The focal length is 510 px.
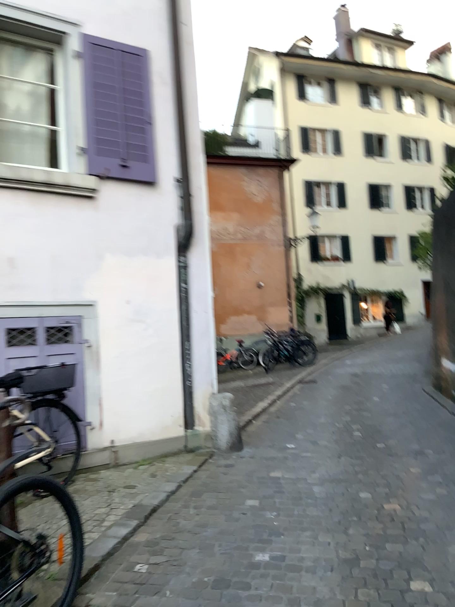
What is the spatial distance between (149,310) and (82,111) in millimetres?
1912

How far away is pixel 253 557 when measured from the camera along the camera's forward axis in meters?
2.71

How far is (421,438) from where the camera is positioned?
4.86 meters

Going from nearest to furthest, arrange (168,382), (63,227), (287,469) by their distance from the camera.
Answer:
1. (287,469)
2. (63,227)
3. (168,382)

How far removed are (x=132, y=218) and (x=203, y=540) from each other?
2.96 meters

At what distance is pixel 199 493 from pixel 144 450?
1029 mm

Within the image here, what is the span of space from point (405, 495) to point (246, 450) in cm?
158

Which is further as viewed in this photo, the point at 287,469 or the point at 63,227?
the point at 63,227

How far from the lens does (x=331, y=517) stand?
3.19 metres

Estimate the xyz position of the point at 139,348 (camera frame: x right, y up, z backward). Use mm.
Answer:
(-803, -478, -4684)

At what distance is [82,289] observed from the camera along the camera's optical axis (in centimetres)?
446

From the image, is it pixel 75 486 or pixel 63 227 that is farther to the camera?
pixel 63 227

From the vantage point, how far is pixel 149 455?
4.50 metres

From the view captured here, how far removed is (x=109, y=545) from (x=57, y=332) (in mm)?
1964

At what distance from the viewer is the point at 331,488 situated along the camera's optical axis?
12.1 feet

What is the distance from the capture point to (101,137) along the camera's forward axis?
15.3ft

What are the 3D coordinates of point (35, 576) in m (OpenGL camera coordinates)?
(-0.91, -1.32, -2.40)

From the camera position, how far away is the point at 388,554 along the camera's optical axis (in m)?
2.69

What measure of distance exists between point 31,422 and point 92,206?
1.95 metres

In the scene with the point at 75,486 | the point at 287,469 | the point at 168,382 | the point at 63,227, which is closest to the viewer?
the point at 75,486

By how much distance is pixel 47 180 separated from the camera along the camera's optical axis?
4340 millimetres

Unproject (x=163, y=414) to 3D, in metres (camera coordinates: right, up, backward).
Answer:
(-0.59, -1.11, -4.75)
